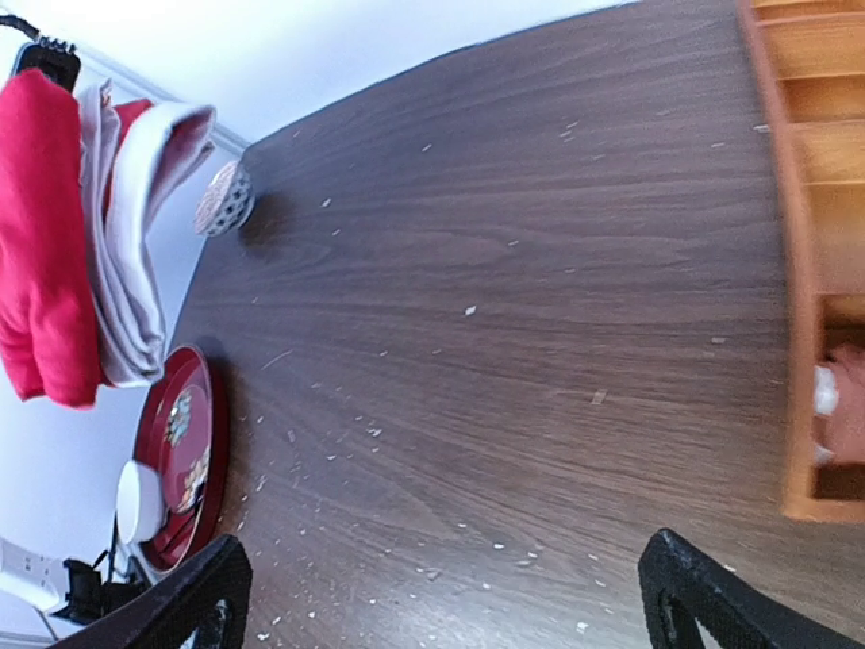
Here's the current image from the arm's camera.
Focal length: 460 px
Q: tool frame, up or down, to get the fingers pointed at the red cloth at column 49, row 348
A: Up
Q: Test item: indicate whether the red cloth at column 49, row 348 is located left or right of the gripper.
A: Left
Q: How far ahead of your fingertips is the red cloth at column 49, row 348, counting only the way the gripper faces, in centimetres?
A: 2.4 centimetres
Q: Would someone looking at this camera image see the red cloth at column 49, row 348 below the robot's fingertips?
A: No
